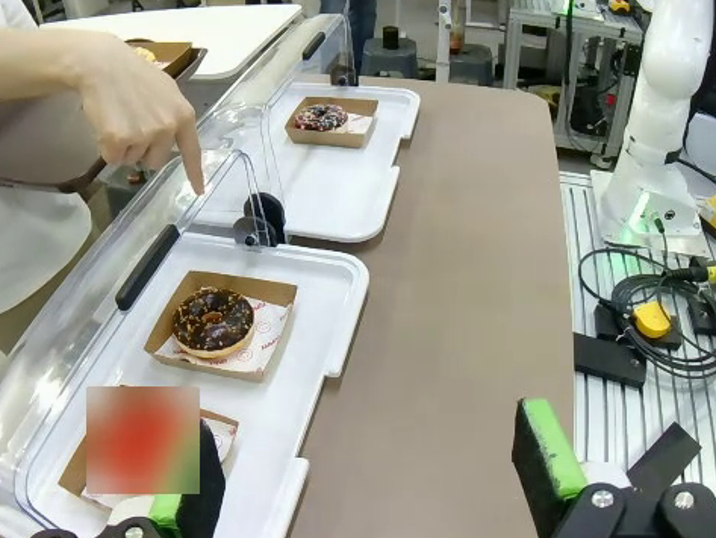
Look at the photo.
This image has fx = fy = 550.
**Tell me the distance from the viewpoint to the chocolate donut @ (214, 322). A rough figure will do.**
23 inches

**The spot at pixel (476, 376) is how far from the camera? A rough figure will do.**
24 inches

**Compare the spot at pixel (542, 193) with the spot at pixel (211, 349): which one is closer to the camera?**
The spot at pixel (211, 349)

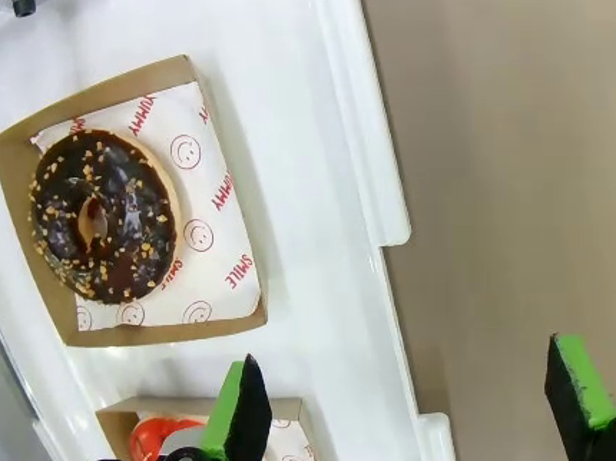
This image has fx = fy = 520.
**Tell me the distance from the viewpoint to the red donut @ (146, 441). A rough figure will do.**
11 inches

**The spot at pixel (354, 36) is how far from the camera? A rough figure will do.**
9 inches

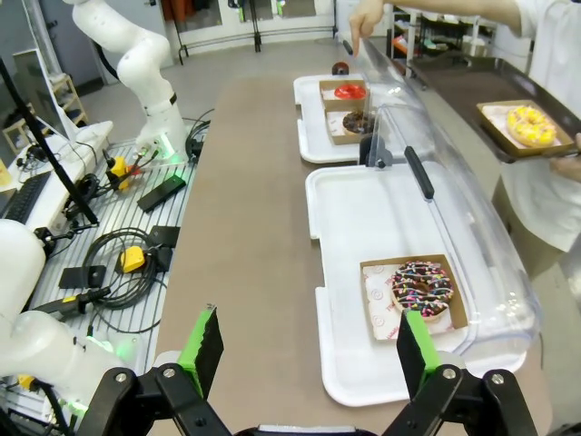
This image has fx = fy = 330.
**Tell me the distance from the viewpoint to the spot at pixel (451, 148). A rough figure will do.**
17 inches

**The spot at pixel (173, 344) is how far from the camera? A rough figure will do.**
18 inches

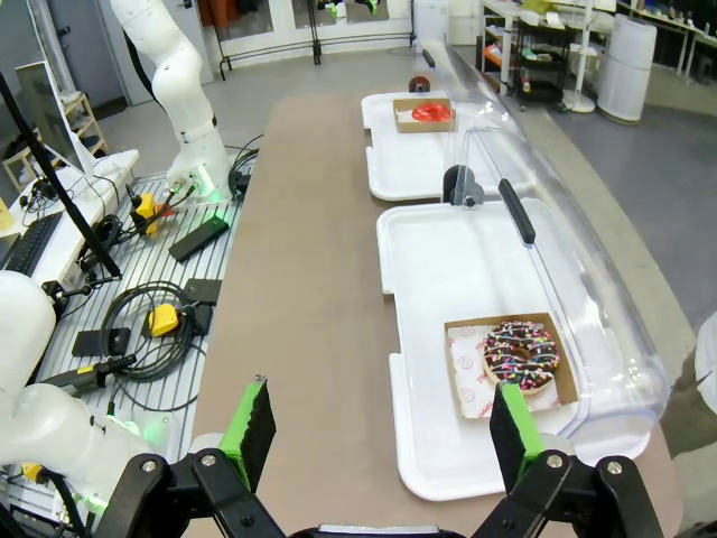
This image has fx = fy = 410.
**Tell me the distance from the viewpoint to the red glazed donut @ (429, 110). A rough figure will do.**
35 inches

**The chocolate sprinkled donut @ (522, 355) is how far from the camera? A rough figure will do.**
18 inches

